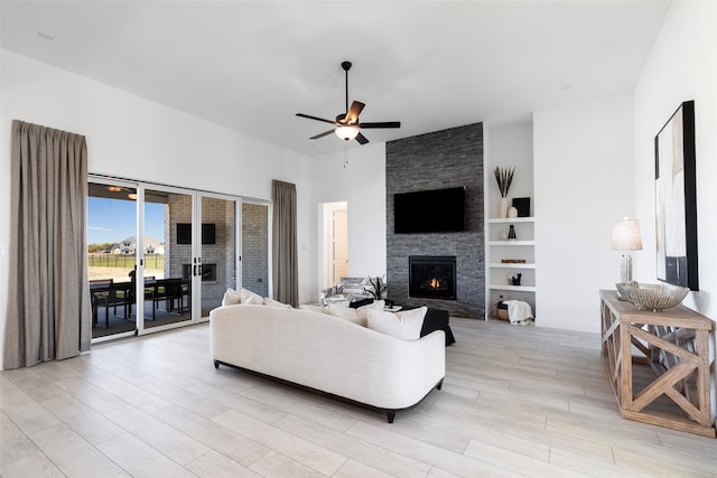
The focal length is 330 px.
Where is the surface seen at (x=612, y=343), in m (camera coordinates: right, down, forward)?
(2.37, 0.97, 3.09)

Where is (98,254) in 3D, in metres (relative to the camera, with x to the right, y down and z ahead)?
(-3.40, 0.20, 4.32)

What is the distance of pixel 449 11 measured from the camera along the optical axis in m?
2.98

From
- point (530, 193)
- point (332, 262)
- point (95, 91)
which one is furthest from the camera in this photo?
point (332, 262)

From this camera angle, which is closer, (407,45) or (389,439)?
(389,439)

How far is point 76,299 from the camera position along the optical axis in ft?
12.9

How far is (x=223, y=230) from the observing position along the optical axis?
6.00 m

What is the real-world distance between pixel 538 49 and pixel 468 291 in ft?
12.2

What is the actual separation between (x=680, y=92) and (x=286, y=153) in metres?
6.16

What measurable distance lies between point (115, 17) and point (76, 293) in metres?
3.04

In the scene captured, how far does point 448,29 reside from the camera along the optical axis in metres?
3.23

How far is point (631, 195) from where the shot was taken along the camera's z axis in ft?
15.2

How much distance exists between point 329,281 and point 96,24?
6159 millimetres

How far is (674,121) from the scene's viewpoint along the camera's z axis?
2.76m

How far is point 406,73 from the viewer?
13.3ft

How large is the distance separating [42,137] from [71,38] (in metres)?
1.15

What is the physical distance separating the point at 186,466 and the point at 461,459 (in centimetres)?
158

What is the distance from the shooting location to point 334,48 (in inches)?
138

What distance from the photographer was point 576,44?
3.49m

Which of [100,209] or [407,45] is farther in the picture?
[100,209]

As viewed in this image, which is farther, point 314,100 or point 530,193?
point 530,193

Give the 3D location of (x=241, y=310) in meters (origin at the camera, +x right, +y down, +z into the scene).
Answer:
(-1.11, 0.68, 3.14)

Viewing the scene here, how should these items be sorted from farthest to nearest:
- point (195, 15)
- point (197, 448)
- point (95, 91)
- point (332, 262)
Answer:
point (332, 262) > point (95, 91) > point (195, 15) > point (197, 448)
